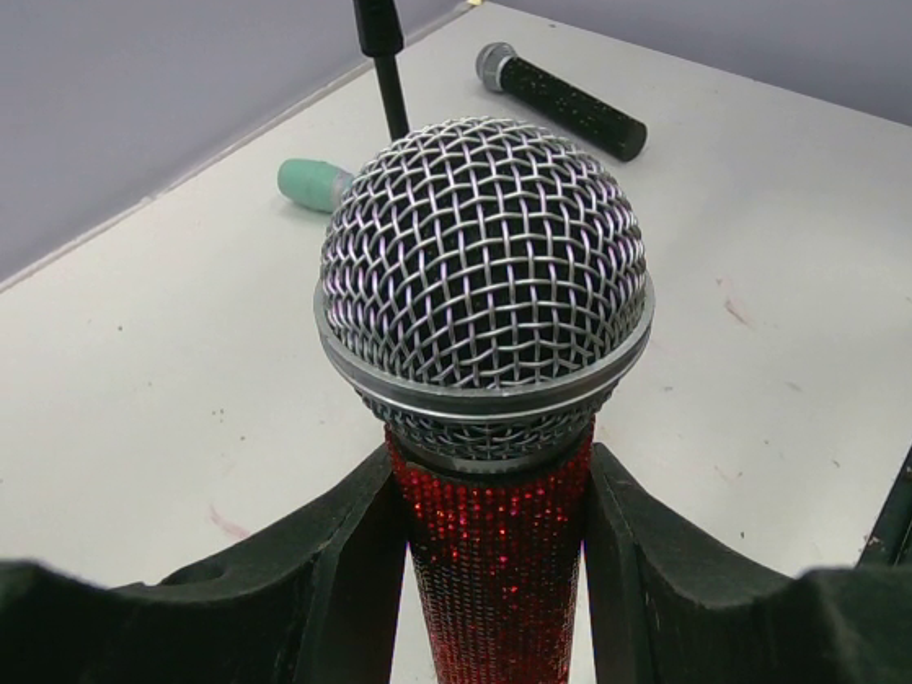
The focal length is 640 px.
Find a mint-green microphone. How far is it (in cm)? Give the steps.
Location: (314, 183)
Endpoints: (303, 204), (321, 162)
Apparent size = √((321 - 303)² + (204 - 162)²) = 46 px
Actual size ≈ 4.3 cm
Depth = focal length · actual size / apparent size = 640 · 4.3 / 46 = 59.8 cm
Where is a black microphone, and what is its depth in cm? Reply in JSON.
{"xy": [581, 113], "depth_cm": 65.2}
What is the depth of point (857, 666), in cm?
3.3
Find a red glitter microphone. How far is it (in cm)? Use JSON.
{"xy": [483, 296], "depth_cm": 8.5}
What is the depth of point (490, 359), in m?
0.086
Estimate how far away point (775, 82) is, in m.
0.764
